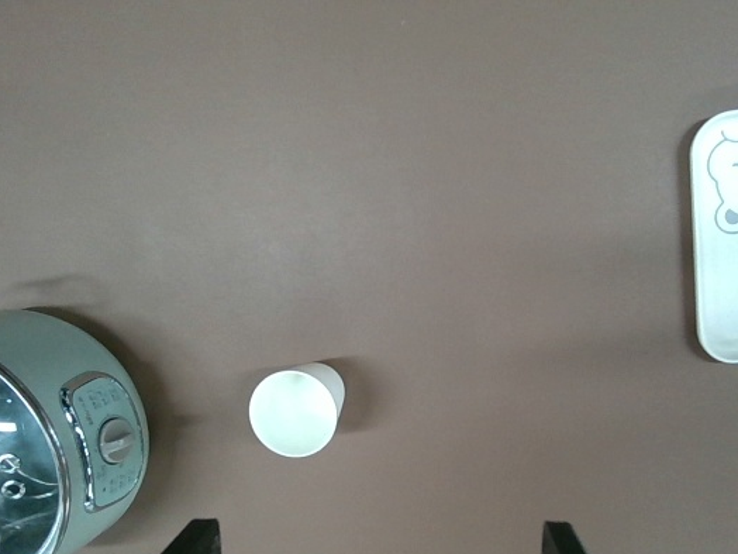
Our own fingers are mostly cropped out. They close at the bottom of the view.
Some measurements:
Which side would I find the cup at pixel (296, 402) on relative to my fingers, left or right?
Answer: left
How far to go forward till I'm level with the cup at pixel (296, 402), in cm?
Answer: 29.7
